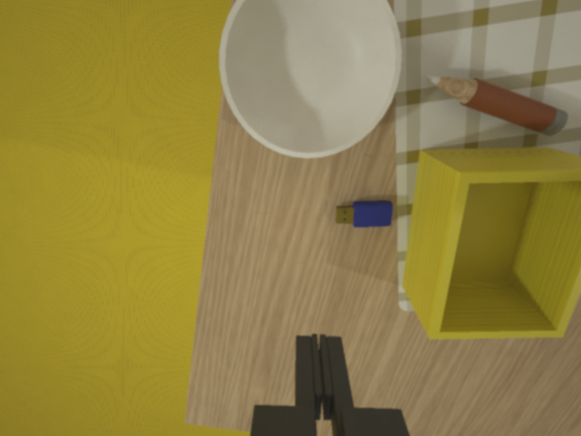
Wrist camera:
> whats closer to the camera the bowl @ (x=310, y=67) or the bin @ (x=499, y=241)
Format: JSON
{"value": "bowl"}
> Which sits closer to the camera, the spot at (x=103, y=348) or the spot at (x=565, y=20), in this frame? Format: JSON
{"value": "spot at (x=565, y=20)"}
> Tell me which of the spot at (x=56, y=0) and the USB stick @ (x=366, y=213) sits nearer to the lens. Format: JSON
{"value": "USB stick @ (x=366, y=213)"}
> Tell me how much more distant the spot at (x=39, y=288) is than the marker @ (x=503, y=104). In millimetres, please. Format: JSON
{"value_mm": 966}
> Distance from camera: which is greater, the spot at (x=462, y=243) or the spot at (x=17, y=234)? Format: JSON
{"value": "spot at (x=17, y=234)"}
